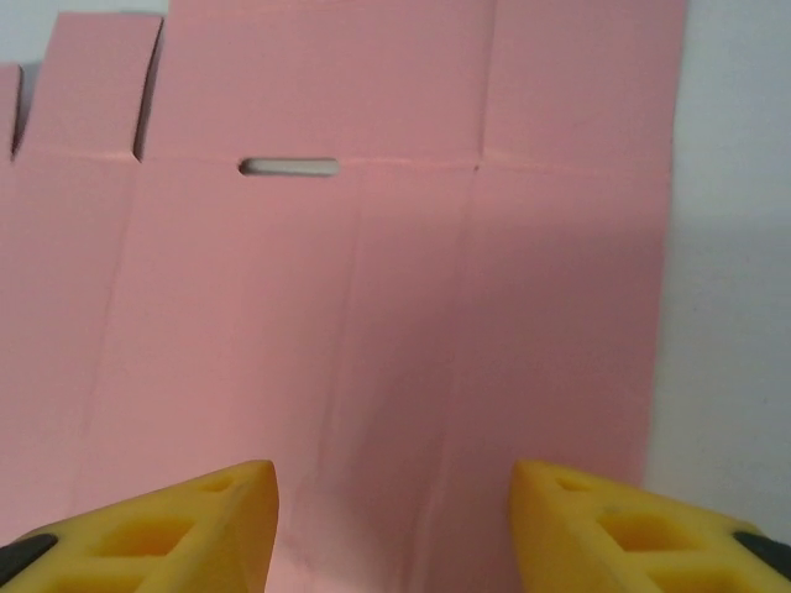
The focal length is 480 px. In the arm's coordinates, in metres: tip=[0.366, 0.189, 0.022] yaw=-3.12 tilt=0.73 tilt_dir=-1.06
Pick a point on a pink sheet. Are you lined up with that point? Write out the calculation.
Pink sheet: at (404, 324)
Spot straight below the gripper: (417, 472)
Offset right in the picture: about -0.002 m
Offset up in the picture: about 0.032 m
Picture right, in the arm's axes = (cos(yaw), sin(yaw)) = (cos(-3.12), sin(-3.12)) = (-1.000, -0.022)
Picture up, in the arm's axes = (-sin(yaw), cos(yaw)) = (0.022, -1.000)
Move = offset right * picture right + offset up * picture up = -0.002 * (-1.000, -0.022) + 0.032 * (0.022, -1.000) = (0.003, -0.032) m
New position = tip + move = (0.366, 0.189) + (0.003, -0.032) = (0.369, 0.157) m
Length of the move = sqrt(0.003^2 + (-0.032)^2) = 0.032 m
Lined up (within 0.02 m)? 0.032 >= 0.02, so no
